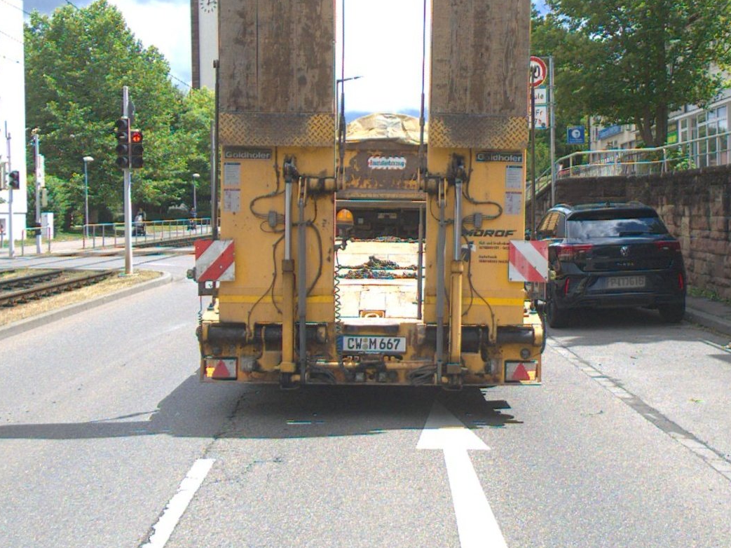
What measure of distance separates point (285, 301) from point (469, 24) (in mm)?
2324

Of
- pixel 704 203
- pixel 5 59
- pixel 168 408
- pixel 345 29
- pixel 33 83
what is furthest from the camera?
pixel 33 83

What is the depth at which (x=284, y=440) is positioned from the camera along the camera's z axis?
7.76 meters

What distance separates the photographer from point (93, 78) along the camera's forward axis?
64.8 m

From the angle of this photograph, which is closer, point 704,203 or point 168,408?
point 168,408

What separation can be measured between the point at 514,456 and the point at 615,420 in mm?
989

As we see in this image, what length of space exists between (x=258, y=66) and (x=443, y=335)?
7.45 feet

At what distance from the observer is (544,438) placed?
7.81 metres

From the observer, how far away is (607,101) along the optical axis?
2505 cm

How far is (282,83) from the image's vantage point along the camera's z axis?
26.4 ft

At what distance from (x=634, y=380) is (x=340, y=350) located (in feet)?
10.9

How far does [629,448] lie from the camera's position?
734 centimetres

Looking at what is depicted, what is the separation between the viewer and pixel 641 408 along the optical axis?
886 cm

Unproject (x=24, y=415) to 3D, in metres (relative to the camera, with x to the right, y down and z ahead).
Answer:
(-2.55, 1.01, 8.65)

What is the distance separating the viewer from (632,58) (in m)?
23.7

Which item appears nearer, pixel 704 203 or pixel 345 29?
pixel 345 29

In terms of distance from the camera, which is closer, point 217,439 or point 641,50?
point 217,439

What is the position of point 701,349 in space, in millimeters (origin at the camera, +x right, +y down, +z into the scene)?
(3585, 769, 12051)

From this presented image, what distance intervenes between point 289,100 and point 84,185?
58.1m

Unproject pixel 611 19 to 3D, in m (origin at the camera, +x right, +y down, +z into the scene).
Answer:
(5.35, -5.25, 24.21)

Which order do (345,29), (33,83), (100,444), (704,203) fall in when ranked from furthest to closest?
(33,83)
(704,203)
(345,29)
(100,444)

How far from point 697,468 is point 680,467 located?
0.13m

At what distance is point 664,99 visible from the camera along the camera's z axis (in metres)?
24.9
